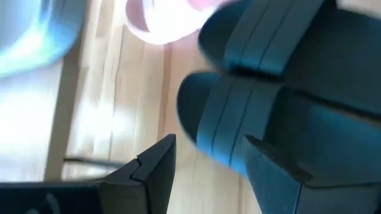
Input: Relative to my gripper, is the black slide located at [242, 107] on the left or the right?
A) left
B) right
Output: B
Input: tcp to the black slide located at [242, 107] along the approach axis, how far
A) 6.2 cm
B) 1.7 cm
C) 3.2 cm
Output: A
